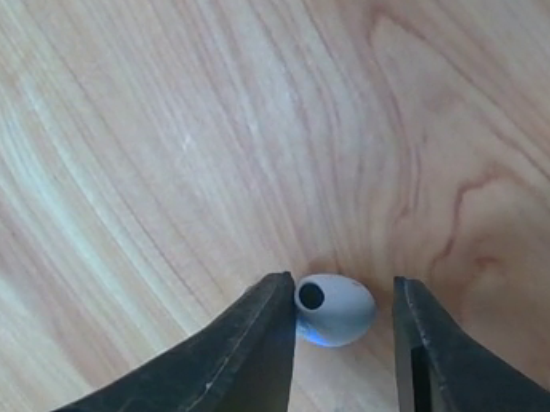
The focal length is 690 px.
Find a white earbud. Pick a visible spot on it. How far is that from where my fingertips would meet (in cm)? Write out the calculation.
Where the fingertips would meet: pixel (346, 293), depth: about 14.9 cm
White earbud: pixel (336, 310), depth: about 14.8 cm
Ahead = object depth - fingertip depth = 14.8 - 14.9 = -0.1 cm
Right of the fingertips: about -0.2 cm
Down from the fingertips: about 0.4 cm
Distance = sqrt(ahead^2 + right^2 + down^2) = sqrt((-0.1)^2 + (-0.2)^2 + 0.4^2) = 0.5 cm
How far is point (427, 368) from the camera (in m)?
0.095
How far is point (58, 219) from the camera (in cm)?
17.0
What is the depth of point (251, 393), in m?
0.098
